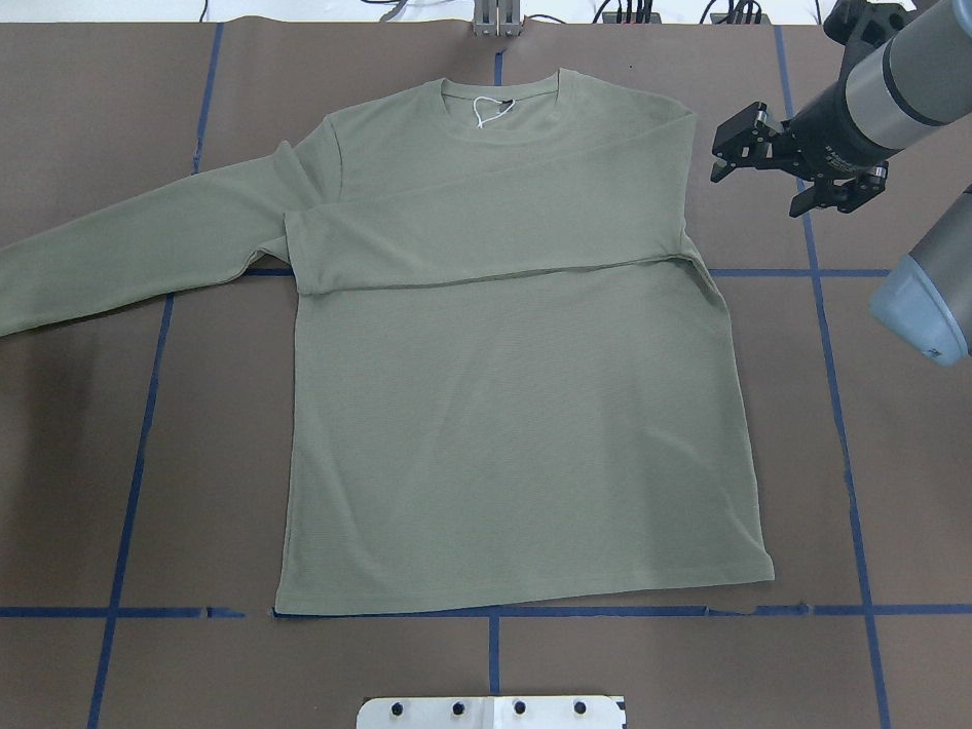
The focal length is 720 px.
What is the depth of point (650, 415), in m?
0.831
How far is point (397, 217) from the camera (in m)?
0.923
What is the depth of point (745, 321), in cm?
88.3
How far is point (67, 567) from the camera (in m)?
0.766
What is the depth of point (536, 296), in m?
0.882
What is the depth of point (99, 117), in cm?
97.6
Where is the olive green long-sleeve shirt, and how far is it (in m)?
(510, 383), 0.850 m
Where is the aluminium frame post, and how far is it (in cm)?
(496, 12), 99.2 cm
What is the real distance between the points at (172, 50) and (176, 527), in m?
0.676
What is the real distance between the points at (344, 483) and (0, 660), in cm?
38.3
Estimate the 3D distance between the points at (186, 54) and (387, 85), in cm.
29.4
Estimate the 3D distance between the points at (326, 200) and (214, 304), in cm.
19.1
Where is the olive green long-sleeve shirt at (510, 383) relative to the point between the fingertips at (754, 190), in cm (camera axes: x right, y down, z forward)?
-24.6, 19.8, 13.0
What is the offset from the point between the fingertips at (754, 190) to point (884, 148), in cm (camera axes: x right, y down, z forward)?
4.2, 0.8, -17.2
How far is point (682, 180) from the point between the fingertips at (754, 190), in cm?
22.4
